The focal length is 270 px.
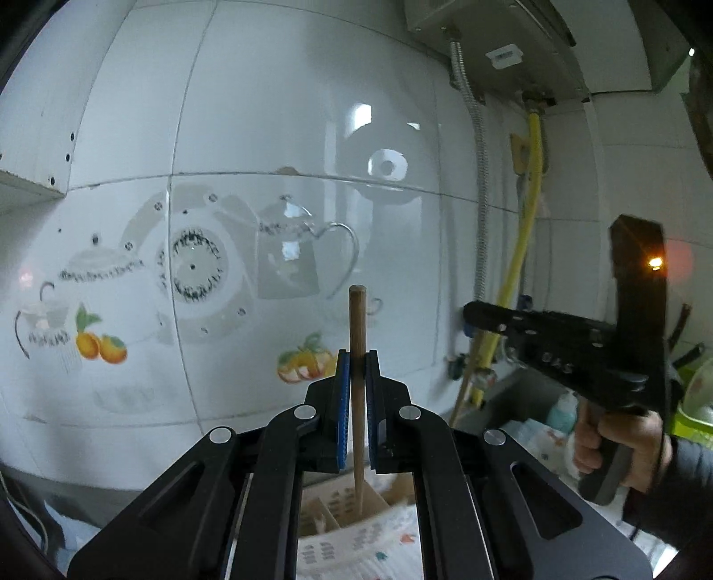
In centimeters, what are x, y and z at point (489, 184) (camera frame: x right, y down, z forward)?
(22.5, -18.1, 41.2)

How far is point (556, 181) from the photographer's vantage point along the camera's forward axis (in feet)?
1.460

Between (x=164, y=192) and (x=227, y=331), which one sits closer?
(x=164, y=192)

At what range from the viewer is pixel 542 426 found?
1.328ft

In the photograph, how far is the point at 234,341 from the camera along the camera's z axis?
0.816 ft

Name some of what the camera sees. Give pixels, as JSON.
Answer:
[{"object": "wooden chopstick", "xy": [358, 321]}, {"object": "white utensil basket", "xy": [321, 549]}]

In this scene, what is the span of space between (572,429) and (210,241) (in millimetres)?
680

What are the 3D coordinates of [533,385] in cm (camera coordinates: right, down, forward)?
(41.3, 22.9, 52.7)

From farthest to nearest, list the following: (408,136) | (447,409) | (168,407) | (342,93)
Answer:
(447,409)
(408,136)
(342,93)
(168,407)

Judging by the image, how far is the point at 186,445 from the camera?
22.8cm

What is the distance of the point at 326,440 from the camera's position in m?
0.072

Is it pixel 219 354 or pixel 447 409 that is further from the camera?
pixel 447 409

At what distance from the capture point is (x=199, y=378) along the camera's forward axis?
0.233 m

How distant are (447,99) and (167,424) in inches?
22.71

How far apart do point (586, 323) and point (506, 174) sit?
38.5cm

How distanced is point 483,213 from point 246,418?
0.392m

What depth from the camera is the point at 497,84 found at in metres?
0.352

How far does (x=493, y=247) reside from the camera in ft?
1.429
